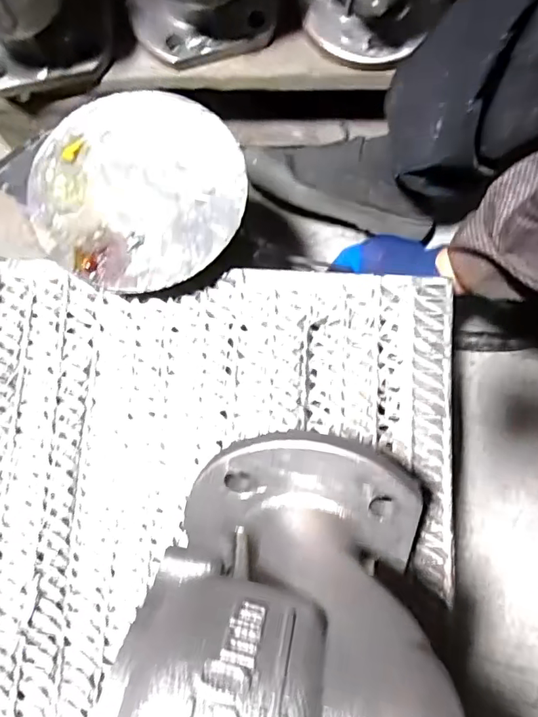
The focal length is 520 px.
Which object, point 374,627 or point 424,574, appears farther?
point 424,574

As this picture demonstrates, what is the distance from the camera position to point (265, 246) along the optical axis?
21.76 inches

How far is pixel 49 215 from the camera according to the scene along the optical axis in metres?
0.399

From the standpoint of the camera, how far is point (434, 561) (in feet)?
1.271

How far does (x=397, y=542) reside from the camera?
31.6cm

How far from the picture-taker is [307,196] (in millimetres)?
594

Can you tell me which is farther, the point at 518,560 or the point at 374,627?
the point at 518,560

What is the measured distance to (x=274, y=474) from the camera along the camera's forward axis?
1.011 feet

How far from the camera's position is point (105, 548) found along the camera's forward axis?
1.297ft

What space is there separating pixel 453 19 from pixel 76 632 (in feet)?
1.900

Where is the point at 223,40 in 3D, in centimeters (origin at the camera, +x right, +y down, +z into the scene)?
(-4.7, -32.8, 53.2)

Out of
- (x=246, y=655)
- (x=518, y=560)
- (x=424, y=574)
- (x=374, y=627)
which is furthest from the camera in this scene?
(x=518, y=560)

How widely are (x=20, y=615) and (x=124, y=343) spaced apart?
0.220 metres

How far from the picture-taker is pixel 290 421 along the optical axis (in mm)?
408

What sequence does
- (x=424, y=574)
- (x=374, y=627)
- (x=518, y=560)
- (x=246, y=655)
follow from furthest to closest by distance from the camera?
(x=518, y=560) > (x=424, y=574) > (x=374, y=627) > (x=246, y=655)

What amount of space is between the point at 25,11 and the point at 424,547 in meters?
0.538

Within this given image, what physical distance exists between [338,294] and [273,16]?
0.328 metres

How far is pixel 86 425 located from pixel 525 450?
0.484 meters

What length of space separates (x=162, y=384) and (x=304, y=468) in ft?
0.536

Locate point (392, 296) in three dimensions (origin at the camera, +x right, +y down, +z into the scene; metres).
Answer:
(0.101, -0.050, 0.420)

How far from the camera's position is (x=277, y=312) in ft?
1.395

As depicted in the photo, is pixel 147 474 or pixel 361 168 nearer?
pixel 147 474

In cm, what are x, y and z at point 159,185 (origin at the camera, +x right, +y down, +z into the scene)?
(-8.5, -13.4, 40.1)
